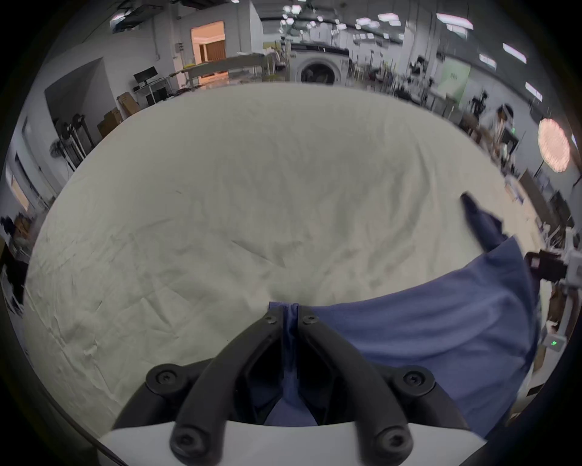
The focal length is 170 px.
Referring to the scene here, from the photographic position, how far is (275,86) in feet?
1.50

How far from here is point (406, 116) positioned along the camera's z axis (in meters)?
0.40

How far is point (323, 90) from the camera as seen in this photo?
455 mm

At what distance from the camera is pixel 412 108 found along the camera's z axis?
1.661 ft

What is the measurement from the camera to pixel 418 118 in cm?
42.0

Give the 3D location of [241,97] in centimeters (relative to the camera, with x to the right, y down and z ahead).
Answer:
(-14.3, -39.1, 37.9)

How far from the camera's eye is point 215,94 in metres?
0.43

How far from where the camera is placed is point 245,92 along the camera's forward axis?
0.42m

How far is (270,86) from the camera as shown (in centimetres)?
45.8

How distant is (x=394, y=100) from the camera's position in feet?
1.73

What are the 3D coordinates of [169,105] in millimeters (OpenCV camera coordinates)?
(-475, -499, 432)
